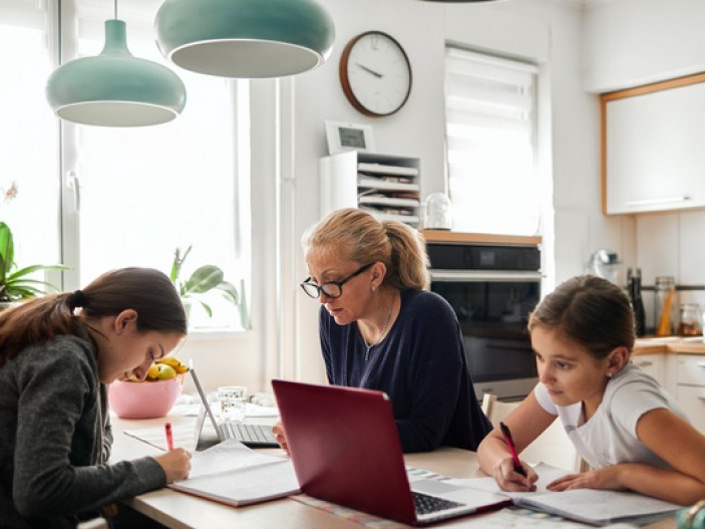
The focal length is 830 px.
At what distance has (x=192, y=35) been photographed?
1679 millimetres

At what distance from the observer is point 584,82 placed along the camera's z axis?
4446 millimetres

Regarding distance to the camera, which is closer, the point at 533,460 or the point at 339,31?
the point at 533,460

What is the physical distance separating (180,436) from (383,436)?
981 millimetres

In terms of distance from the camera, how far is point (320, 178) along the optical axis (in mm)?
3422

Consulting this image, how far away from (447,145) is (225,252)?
1279mm

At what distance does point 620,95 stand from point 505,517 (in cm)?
355

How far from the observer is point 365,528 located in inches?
49.7

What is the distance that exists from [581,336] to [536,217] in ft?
9.56

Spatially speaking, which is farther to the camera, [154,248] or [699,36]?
[699,36]

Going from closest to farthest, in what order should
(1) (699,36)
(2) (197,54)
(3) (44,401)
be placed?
(3) (44,401) < (2) (197,54) < (1) (699,36)

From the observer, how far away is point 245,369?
10.8 feet

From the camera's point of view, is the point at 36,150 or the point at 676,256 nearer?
the point at 36,150

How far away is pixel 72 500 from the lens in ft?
4.57

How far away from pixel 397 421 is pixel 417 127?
211cm

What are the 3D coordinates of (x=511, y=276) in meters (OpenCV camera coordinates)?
(0.69, 0.05, 3.55)

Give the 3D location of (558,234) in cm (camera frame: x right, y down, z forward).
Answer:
(106, -16, 427)

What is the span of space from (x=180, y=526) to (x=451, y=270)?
2.14 metres

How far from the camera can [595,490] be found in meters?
1.44

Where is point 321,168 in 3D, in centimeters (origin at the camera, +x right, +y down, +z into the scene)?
(-13, -40, 341)

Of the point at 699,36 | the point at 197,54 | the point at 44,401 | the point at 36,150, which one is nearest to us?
the point at 44,401

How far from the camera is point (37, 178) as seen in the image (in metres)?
2.98

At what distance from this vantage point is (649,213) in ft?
14.9
